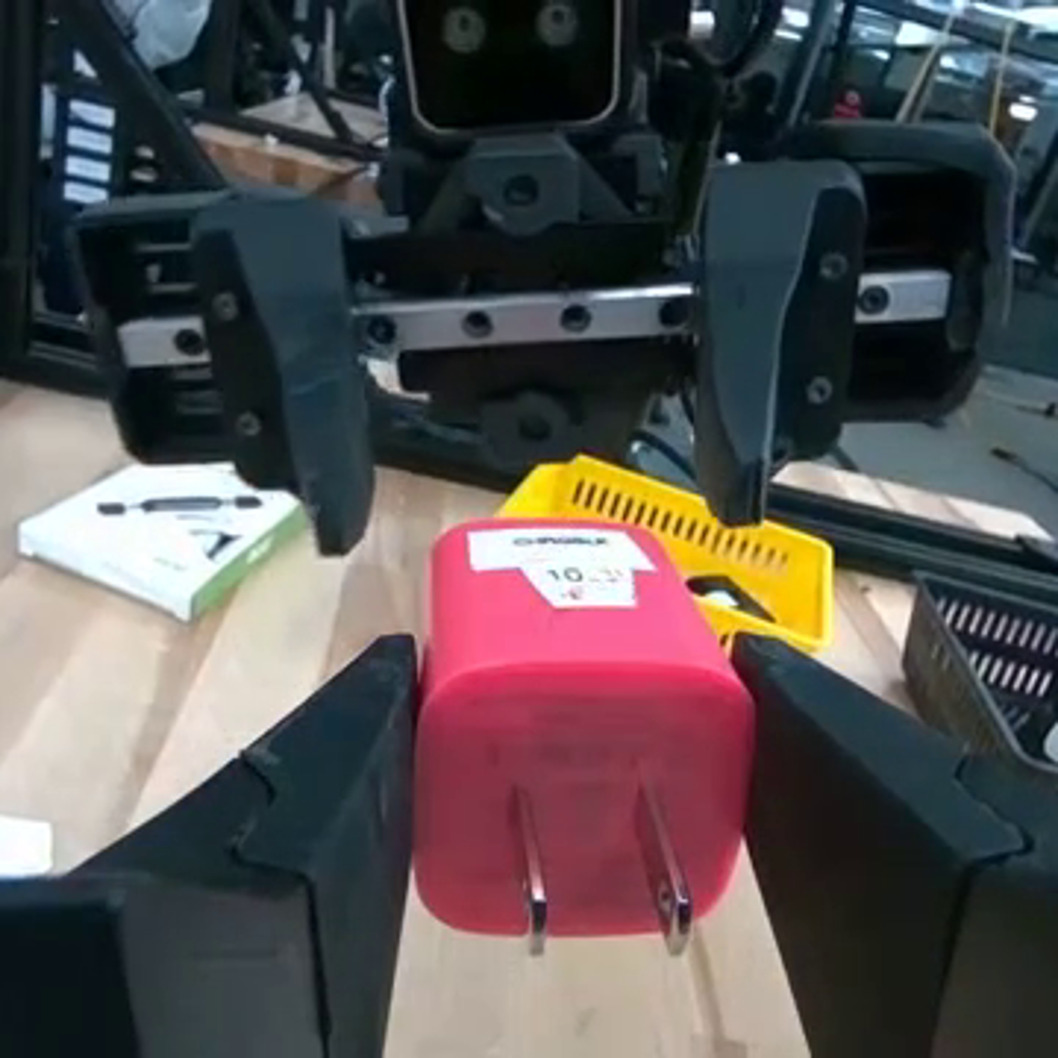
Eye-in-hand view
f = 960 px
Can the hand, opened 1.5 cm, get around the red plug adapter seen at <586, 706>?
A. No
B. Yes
A
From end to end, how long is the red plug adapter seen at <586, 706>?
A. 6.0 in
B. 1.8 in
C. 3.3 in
B
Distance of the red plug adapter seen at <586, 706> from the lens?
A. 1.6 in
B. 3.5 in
B
